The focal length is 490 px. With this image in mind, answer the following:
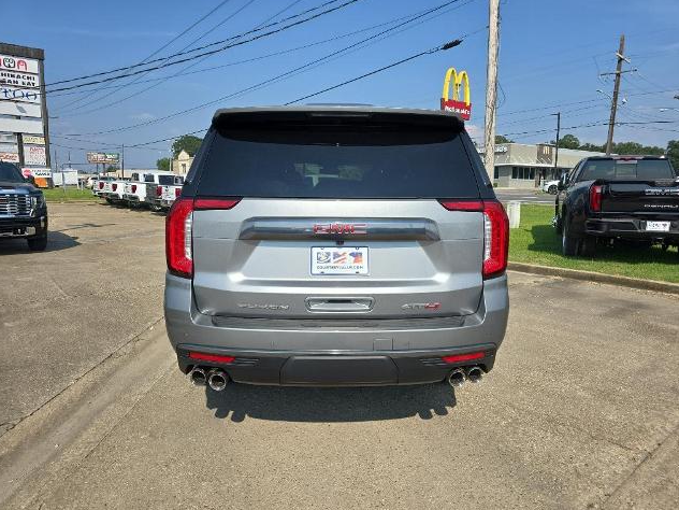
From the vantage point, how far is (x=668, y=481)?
8.52ft

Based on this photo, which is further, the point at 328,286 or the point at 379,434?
the point at 379,434

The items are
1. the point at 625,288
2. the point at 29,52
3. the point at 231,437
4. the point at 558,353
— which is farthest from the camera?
the point at 29,52

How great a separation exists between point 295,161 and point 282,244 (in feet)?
1.64

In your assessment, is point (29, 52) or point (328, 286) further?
point (29, 52)

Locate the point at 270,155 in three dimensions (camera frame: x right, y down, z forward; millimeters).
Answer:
(-394, -566, 2765)

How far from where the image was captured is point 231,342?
8.50ft

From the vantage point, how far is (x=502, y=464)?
2.78m

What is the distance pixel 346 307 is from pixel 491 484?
48.0 inches

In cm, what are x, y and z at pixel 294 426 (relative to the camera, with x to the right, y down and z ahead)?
(-29, 113, 321)

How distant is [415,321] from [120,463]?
1.86 metres

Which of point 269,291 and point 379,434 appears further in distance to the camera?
point 379,434

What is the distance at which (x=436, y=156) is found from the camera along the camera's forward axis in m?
2.83

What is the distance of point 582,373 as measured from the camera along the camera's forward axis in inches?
160

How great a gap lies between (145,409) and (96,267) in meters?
6.04

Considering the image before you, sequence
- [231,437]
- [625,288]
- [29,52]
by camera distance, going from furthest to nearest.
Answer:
[29,52]
[625,288]
[231,437]

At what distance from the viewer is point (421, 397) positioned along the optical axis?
3648 millimetres

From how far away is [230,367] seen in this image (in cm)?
266

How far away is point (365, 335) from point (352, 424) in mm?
957

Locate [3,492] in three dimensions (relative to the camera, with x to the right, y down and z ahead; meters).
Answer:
(-1.74, 1.23, 2.52)

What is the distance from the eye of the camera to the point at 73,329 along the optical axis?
5088mm

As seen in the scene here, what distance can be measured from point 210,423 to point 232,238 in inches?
55.5

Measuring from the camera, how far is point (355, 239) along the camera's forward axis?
2.60 metres
